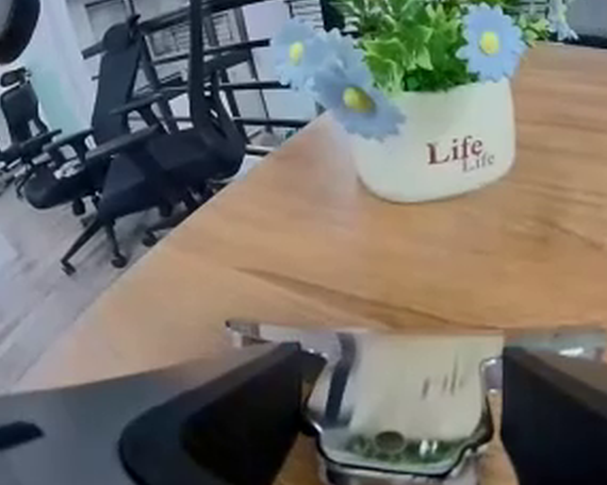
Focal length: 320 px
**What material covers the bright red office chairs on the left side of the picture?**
The chairs are black, not red.

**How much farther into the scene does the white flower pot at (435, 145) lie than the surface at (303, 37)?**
3.4 centimetres

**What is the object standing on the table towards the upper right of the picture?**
It is a white flower pot holding blue flowers and green foliage.

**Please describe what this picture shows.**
The picture shows a wooden table with a white pot of blue flowers and green leaves, black office chairs in the background, and dark gripper fingers around a shiny, reflective object in the foreground.

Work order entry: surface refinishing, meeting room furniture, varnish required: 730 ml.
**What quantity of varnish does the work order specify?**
730 ml

